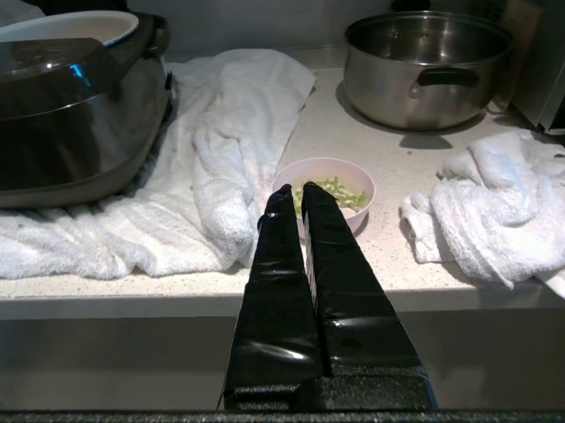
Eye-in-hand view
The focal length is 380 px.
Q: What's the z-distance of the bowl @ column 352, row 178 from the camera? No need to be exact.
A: Somewhere near 48 cm.
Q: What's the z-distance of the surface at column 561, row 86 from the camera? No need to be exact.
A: Somewhere near 50 cm.
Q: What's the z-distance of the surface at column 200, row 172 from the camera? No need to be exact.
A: Somewhere near 49 cm.
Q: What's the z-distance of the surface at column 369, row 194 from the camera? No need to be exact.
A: Somewhere near 45 cm.
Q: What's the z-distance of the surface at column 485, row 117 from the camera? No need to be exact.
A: Somewhere near 62 cm.
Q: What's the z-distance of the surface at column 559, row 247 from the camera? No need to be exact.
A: Somewhere near 36 cm.
